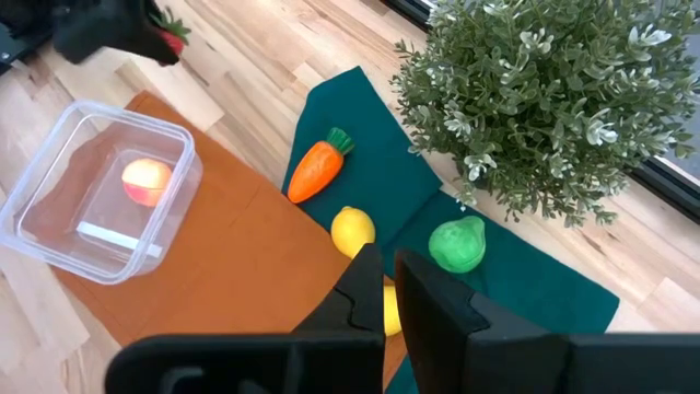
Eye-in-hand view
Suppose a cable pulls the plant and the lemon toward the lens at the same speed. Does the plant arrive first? yes
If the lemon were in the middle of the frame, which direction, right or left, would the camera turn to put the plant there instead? right
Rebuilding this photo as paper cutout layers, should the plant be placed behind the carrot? no
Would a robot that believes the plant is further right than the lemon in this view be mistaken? no
